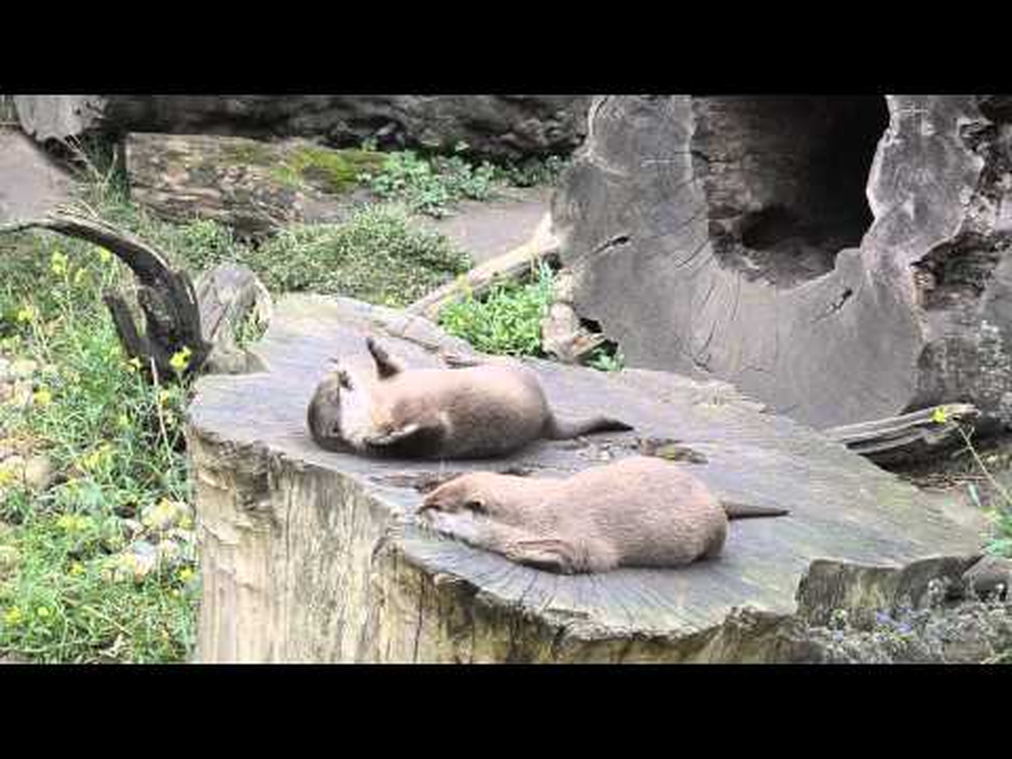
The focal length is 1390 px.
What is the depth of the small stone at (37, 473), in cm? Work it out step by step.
Edges: (39, 455), (39, 491)
Real size ~ 15.3 cm
Size in pixels = 491 - 455 = 36 px
Distance = focal length * real size / size in pixels = 1390 * 15.3 / 36 = 590.8 cm
